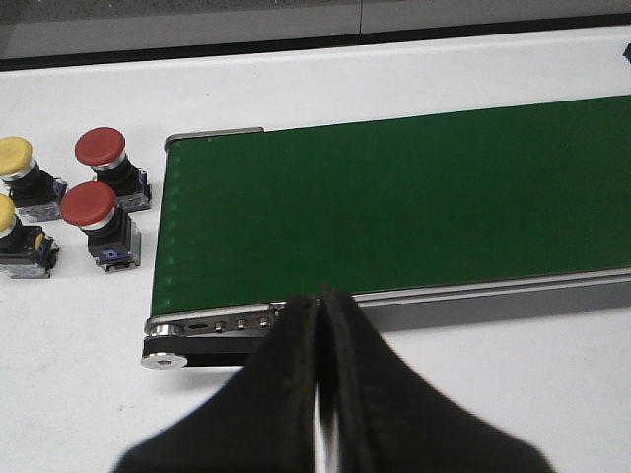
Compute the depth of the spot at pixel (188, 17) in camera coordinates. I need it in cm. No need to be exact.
approximately 51 cm
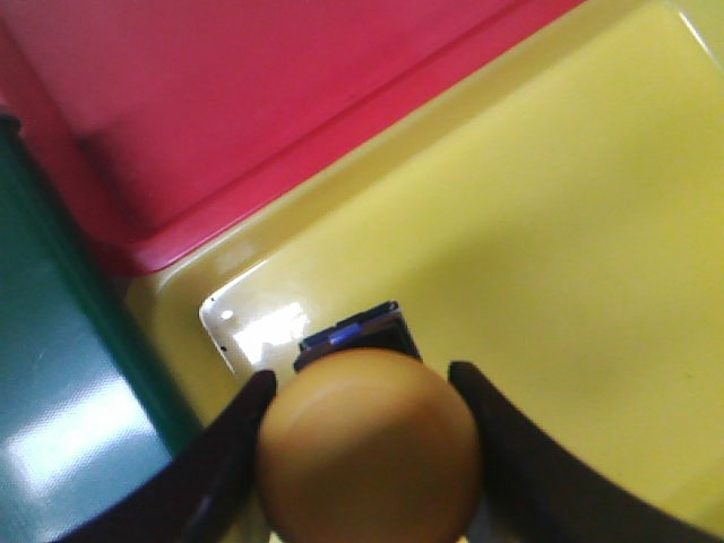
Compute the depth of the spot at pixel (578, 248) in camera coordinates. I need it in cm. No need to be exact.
approximately 26 cm
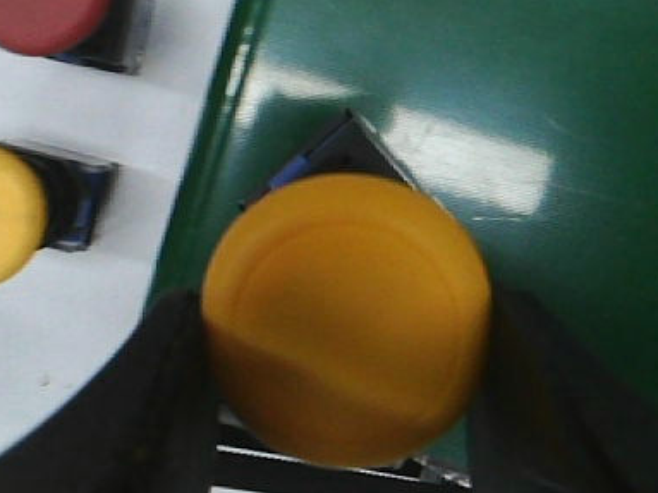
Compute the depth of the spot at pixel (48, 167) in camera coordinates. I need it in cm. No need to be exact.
approximately 25 cm
